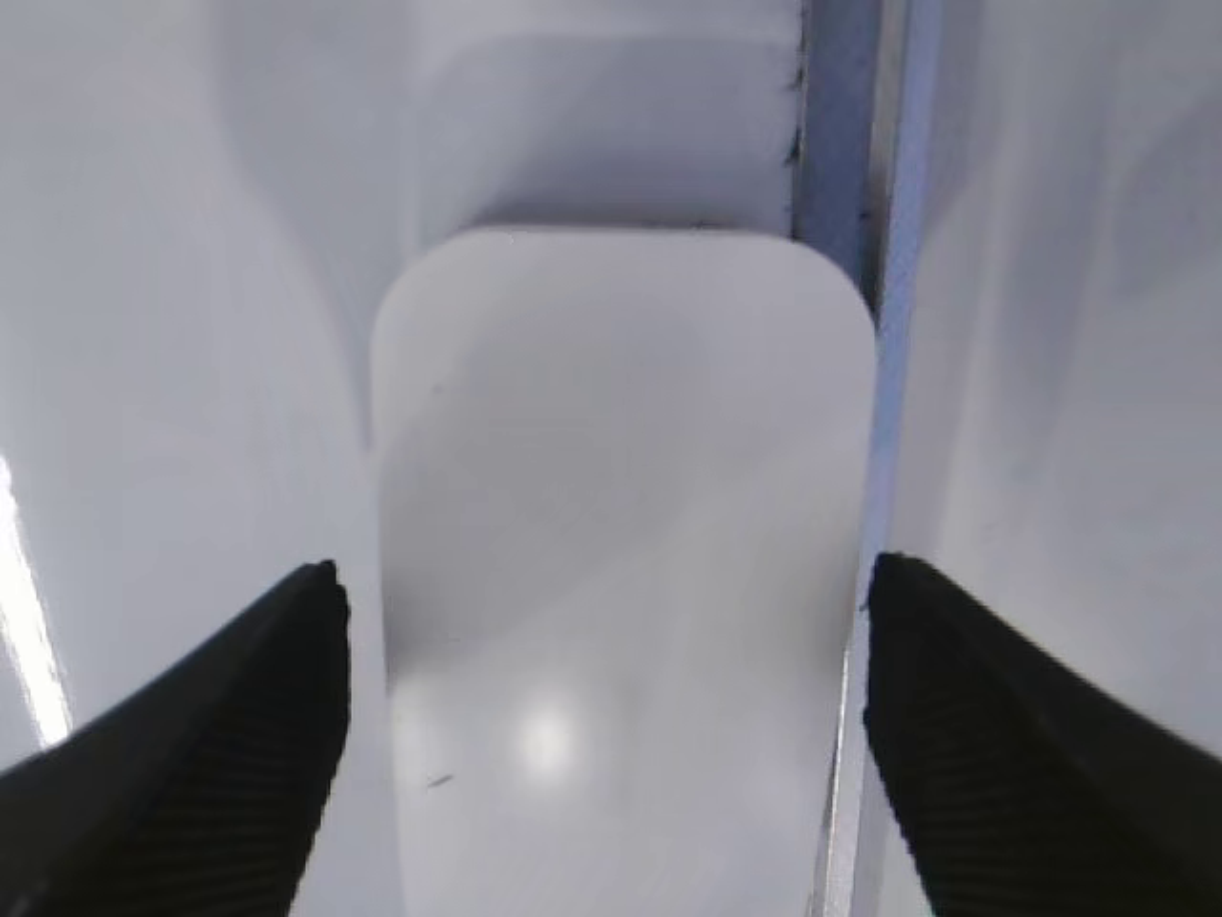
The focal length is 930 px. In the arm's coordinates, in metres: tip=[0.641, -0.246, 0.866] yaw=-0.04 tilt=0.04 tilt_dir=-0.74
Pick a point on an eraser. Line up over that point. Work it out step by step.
Eraser: pixel (621, 518)
Going straight down, the gripper lands at: (606, 620)
Error right in the picture ~ 0.001 m
Error up in the picture ~ 0.014 m
Picture right, in the arm's axes = (cos(yaw), sin(yaw)) = (cos(-0.04), sin(-0.04)) = (0.999, -0.040)
Picture up, in the arm's axes = (-sin(yaw), cos(yaw)) = (0.040, 0.999)
Move = error right * picture right + error up * picture up = 0.001 * (0.999, -0.040) + 0.014 * (0.040, 0.999) = (0.002, 0.014) m
Target = tip + move = (0.641, -0.246) + (0.002, 0.014) = (0.643, -0.232) m
Length of the move = sqrt(0.002**2 + 0.014**2) = 0.014 m
Already lined up (within 0.02 m)? 0.014 < 0.02, so yes
